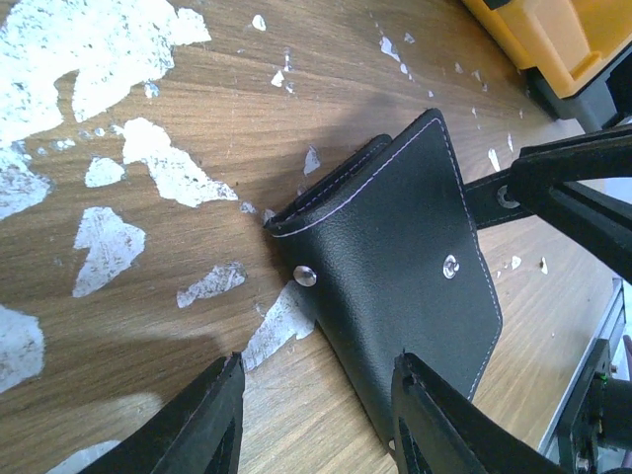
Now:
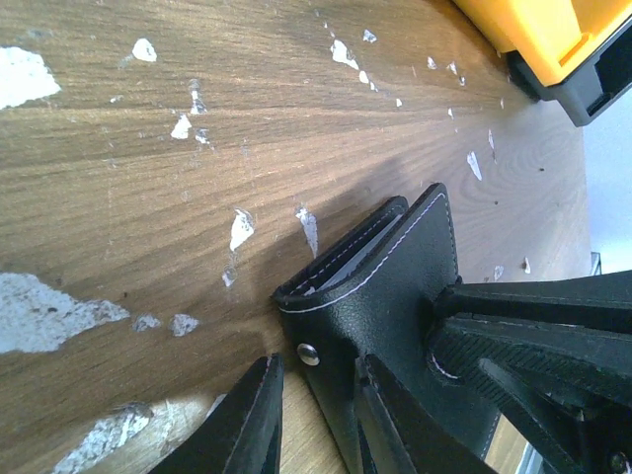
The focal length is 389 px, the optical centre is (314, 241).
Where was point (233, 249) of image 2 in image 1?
[306, 173]
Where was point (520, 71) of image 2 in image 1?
[539, 89]
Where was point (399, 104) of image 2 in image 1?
[431, 95]
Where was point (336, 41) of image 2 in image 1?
[384, 38]
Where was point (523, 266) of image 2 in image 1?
[540, 265]
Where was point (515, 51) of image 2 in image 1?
[534, 68]
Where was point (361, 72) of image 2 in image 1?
[402, 64]
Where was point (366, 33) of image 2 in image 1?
[407, 35]
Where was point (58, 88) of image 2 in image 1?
[210, 38]
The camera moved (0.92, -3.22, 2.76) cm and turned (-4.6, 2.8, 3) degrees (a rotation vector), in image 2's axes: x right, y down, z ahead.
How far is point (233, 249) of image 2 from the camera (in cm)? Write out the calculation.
Match in image 1: (306, 173)
Lens distortion: small
Without the rotation = (306, 173) rotated by (4.6, -2.8, -3) degrees = (282, 141)
Shift in y = 141 − 249 = -108 px
Pixels from centre = 141 − 241 = -100 px
Depth = (focal length × move down − pixels from centre × move ahead) / shift = (389 × (-3.22) − (-100) × 2.76) / (-108) = (-1252.58 − (-276)) / (-108) = -976.58 / (-108) = 9.0 cm
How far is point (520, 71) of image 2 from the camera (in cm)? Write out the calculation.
Match in image 1: (539, 89)
Lens distortion: small
Without the rotation = (539, 89) rotated by (4.6, -2.8, -3) degrees = (513, 45)
Shift in y = 45 − 71 = -26 px
Pixels from centre = 45 − 241 = -196 px
Depth = (focal length × move down − pixels from centre × move ahead) / shift = (389 × (-3.22) − (-196) × 2.76) / (-26) = (-1252.58 − (-540.96)) / (-26) = -711.62 / (-26) = 27.4 cm
